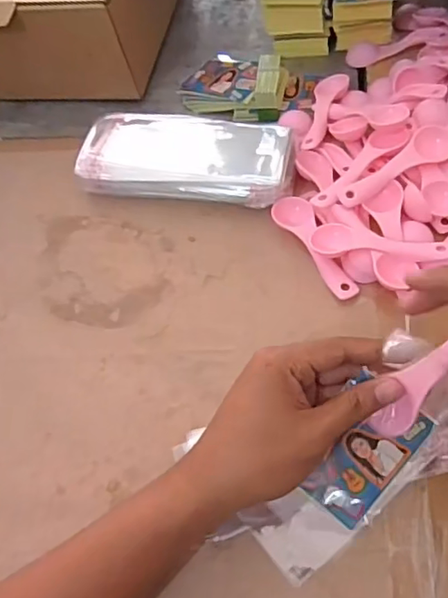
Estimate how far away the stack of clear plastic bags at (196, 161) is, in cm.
51.1
